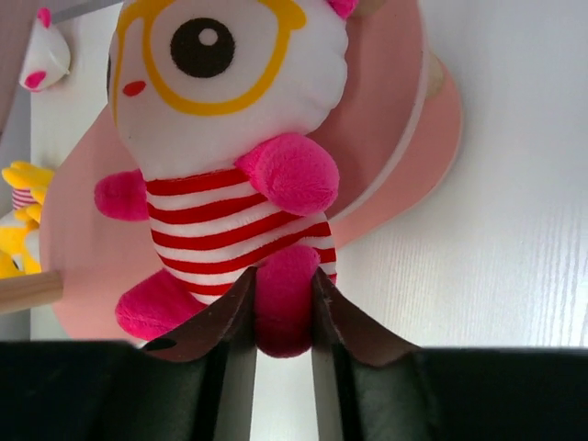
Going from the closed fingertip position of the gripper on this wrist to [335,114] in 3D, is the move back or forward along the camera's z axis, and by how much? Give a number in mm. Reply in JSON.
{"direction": "forward", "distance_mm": 34}

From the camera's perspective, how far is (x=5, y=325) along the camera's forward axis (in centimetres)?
81.6

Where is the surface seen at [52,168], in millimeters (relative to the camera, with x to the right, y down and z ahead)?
(-478, -109, 707)

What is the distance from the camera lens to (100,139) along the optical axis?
11.49 inches

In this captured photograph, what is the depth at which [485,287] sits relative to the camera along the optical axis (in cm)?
32.3

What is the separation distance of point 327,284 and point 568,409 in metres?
0.09

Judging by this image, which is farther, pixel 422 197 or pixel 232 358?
pixel 422 197

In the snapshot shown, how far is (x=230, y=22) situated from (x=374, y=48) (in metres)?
0.07

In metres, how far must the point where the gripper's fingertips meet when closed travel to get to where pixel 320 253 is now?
0.02

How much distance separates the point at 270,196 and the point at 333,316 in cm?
5.7

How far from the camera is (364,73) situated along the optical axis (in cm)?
17.5

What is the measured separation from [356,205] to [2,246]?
745mm

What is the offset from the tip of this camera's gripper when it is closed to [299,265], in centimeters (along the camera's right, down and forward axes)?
(0.6, -0.5, -2.0)

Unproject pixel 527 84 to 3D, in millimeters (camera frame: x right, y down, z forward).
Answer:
(197, -116, 299)

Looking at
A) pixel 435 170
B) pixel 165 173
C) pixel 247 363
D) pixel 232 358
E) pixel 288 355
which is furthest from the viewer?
pixel 435 170

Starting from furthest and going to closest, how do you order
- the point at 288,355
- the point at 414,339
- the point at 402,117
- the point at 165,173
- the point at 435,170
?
the point at 414,339 > the point at 435,170 > the point at 402,117 > the point at 165,173 > the point at 288,355

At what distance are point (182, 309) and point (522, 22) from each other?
347 mm

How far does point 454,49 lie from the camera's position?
32.6cm

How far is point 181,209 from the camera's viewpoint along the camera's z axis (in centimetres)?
14.8

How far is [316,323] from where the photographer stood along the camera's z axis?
0.12m

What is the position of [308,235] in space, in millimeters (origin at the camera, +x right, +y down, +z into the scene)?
(6, 5, 148)

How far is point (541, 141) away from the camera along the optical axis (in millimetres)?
296

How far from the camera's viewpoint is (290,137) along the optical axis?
0.14 metres

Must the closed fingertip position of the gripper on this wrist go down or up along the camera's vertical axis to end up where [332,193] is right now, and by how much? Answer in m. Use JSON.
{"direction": "up", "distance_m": 0.031}

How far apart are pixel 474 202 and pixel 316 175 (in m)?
0.25

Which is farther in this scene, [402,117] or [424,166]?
[424,166]

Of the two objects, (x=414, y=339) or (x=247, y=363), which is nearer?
(x=247, y=363)
